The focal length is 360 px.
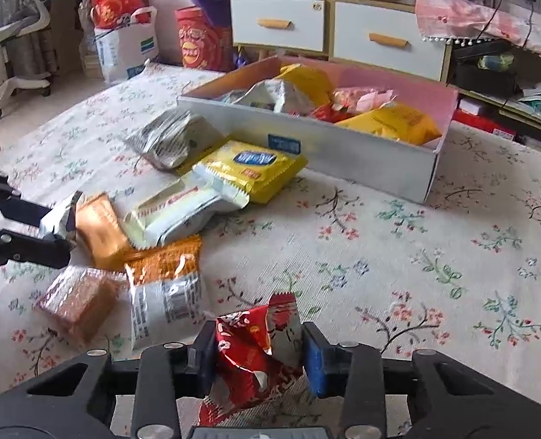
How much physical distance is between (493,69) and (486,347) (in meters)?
0.96

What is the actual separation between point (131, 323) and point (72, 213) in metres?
0.10

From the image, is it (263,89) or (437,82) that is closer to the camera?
(263,89)

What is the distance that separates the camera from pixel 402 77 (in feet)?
1.26

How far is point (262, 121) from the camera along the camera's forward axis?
0.966ft

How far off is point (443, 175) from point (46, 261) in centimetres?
32.7

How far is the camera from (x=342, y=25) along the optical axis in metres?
1.00

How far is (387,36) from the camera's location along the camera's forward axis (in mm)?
946

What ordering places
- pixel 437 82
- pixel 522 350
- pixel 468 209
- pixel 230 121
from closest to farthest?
pixel 522 350
pixel 468 209
pixel 230 121
pixel 437 82

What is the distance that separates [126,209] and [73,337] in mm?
128

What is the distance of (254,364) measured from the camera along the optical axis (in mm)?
108

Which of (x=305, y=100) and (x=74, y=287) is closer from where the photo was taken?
(x=74, y=287)

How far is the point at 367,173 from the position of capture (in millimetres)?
271

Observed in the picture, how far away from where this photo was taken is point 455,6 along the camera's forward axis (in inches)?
31.83

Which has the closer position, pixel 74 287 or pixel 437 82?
pixel 74 287

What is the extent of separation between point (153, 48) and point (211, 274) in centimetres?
176.8

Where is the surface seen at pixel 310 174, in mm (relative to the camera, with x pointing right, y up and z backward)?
(33, 37, -292)

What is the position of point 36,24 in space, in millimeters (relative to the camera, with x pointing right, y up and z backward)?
(-1299, 1133, -1450)

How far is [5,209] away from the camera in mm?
216

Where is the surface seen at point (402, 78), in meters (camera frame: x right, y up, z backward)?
(0.159, 0.173, -0.385)

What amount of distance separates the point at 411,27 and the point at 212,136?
0.90 metres

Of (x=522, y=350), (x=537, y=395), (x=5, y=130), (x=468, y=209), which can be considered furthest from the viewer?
(x=5, y=130)

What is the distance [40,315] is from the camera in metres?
0.18
